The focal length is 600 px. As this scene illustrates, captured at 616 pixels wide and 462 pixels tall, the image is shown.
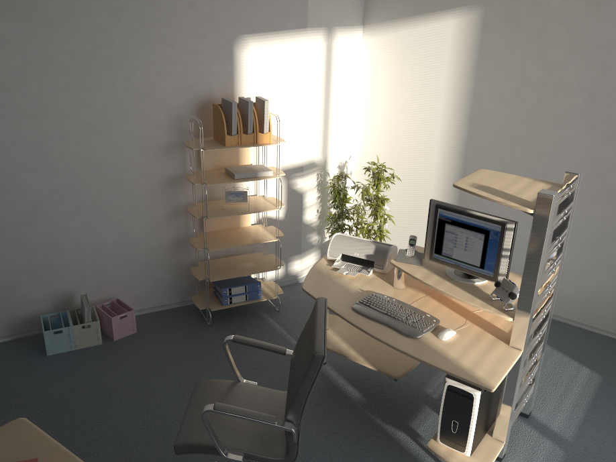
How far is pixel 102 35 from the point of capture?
12.8ft

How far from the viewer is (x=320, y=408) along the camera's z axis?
12.1ft

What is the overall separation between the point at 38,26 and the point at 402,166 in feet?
9.98

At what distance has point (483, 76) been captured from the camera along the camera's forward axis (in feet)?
15.2

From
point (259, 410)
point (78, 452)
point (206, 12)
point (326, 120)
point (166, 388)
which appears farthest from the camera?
point (326, 120)

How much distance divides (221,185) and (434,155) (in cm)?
182

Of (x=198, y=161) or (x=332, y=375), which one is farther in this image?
(x=198, y=161)

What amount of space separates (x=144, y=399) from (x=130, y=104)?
1984 millimetres

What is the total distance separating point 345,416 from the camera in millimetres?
3627

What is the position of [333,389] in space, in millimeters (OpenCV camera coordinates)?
(164, 1033, 3869)

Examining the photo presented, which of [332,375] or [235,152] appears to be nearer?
[332,375]

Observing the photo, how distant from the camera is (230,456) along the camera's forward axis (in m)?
2.57

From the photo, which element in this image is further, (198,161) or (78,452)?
(198,161)

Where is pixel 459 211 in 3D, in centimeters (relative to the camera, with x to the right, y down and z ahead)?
(84, -11, 330)

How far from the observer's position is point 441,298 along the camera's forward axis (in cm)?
353

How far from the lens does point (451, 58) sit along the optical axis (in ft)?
15.6

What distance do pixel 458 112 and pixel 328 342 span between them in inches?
87.5

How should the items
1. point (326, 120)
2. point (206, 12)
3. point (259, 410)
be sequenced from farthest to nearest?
point (326, 120) > point (206, 12) > point (259, 410)

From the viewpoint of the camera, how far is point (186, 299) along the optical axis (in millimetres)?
4852

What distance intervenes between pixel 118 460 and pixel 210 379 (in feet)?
2.47

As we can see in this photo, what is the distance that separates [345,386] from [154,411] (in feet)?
4.00

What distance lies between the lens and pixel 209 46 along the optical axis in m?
4.24

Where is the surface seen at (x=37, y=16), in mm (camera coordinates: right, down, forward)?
(-1677, -1330, 3695)
